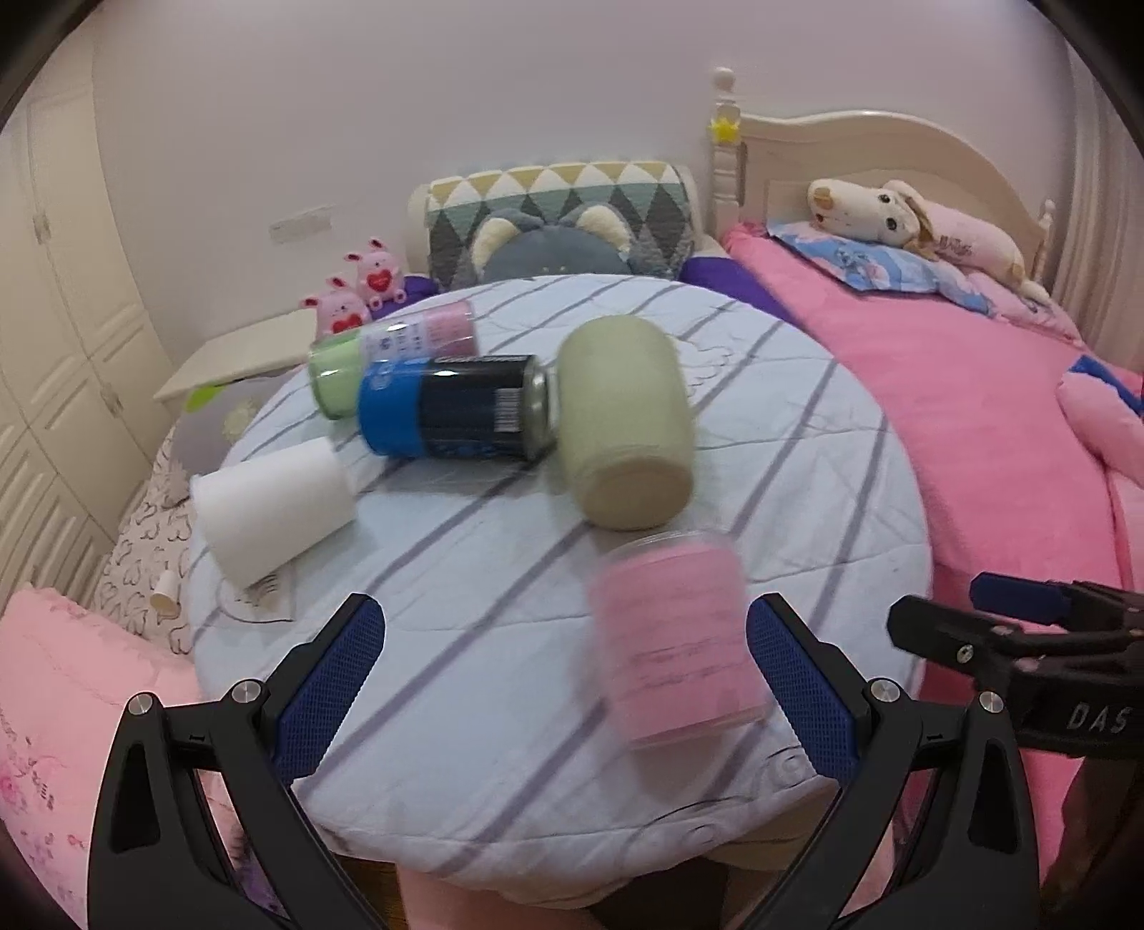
Planning a pinch grasp: is the blue-and-black can at (x=438, y=408) narrower than the 3 centimetres finger gap? Answer yes or no.
Answer: no
Roughly how far is the blue-and-black can at (x=438, y=408) from the white paper cup at (x=259, y=511) in the actual scene (cm)?
Answer: 11.4
How far is the blue-and-black can at (x=438, y=408) from me, looking through this camera (cm)?
Answer: 23.9
